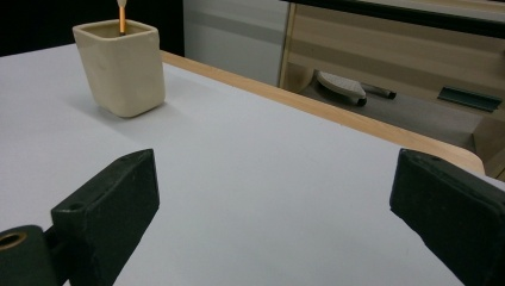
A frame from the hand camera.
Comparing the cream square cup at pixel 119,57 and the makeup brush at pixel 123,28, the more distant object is the makeup brush.
